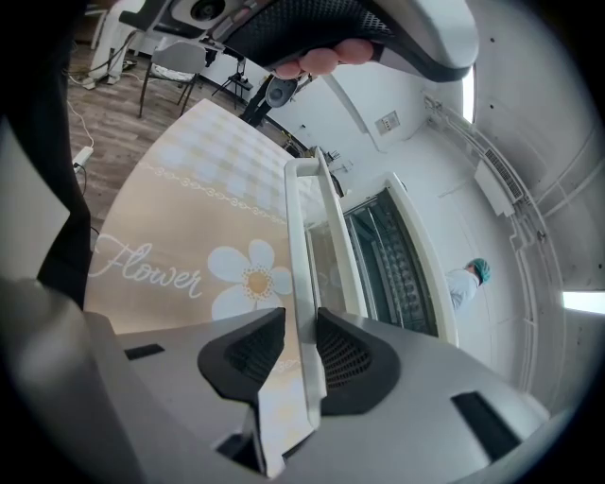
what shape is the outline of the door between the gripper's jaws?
Roughly rectangular
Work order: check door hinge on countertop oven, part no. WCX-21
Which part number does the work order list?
The work order lists part number WCX-21.
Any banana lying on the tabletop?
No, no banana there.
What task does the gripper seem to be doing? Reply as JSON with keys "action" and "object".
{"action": "opening or closing", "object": "oven door"}
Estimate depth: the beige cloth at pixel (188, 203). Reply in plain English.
It's roughly 8 inches from the lens.
